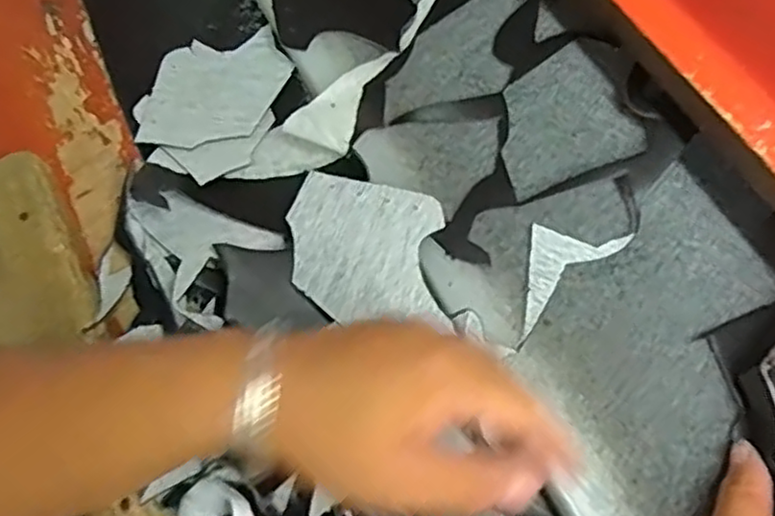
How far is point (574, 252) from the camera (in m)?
0.431
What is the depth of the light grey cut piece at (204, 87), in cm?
54.2
